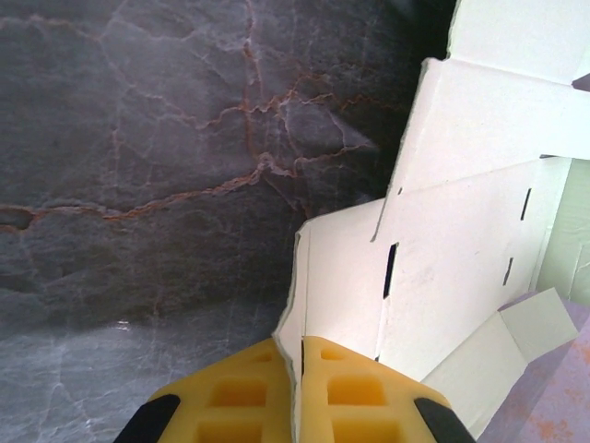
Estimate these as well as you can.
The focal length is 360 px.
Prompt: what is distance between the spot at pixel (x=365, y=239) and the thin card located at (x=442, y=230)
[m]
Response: roughly 0.055 meters

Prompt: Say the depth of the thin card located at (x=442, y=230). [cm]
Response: roughly 15.1 centimeters

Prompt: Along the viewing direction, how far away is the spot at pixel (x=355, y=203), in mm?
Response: roughly 128 millimeters

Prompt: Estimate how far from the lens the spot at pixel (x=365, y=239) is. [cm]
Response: roughly 11.3 centimeters

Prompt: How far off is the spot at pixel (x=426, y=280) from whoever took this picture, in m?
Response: roughly 0.155 meters

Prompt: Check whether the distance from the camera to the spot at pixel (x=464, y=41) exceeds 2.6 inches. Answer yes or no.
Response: yes

